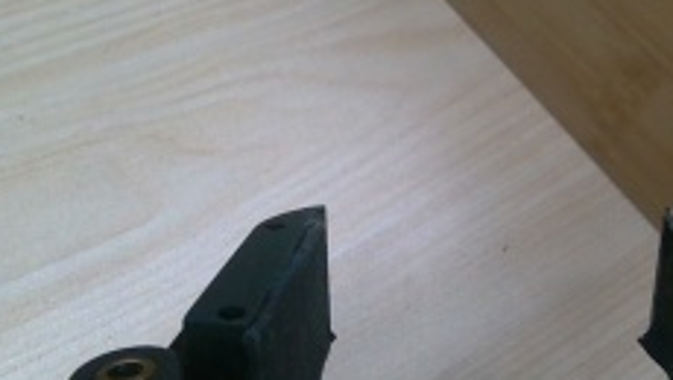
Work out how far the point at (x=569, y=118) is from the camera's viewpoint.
Depth: 15.6 cm.
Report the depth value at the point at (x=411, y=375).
Approximately 12.8 cm.
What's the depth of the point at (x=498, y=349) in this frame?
12.9 cm or so.
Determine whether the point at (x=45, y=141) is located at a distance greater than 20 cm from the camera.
no
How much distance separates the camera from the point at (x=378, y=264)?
The camera is 14.3 cm from the point at (x=378, y=264).
